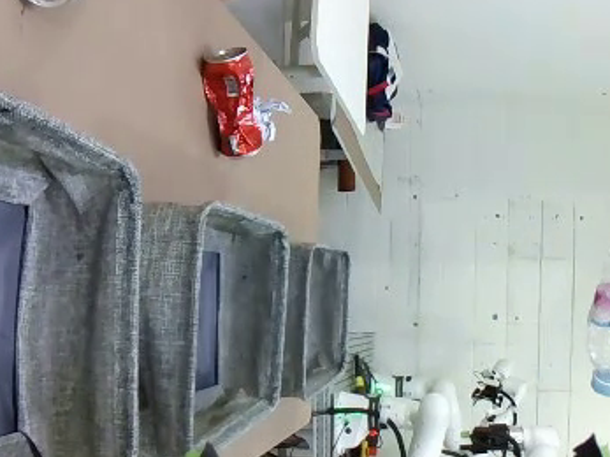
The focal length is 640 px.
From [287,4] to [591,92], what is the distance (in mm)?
2510

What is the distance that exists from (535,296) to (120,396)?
3.172 m

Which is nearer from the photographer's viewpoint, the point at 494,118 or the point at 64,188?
the point at 64,188

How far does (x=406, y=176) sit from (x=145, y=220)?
312.2cm

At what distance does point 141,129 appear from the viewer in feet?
1.927

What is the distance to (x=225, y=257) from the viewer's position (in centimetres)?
75.6

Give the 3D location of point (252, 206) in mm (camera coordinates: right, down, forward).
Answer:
(-73, -31, 883)

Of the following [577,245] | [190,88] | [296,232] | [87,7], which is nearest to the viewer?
[87,7]

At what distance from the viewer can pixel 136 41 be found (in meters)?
0.566

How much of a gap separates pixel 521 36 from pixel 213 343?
2529 millimetres

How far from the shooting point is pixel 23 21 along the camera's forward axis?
41.0cm

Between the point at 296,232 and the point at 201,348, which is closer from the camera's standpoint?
the point at 201,348

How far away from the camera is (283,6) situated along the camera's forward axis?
1302 mm

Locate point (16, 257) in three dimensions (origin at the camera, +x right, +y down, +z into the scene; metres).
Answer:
(-0.197, 0.016, 0.406)

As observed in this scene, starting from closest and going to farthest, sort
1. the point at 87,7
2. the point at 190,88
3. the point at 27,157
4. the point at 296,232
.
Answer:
the point at 27,157, the point at 87,7, the point at 190,88, the point at 296,232

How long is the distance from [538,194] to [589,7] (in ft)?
3.962

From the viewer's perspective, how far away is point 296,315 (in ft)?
2.762

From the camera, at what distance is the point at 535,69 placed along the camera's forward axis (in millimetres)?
3064

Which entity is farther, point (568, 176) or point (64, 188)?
point (568, 176)

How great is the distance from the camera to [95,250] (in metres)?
0.437

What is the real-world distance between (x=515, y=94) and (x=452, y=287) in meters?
1.150

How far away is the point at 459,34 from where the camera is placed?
2829mm

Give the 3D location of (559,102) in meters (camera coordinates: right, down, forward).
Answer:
(1.417, -0.734, 3.353)
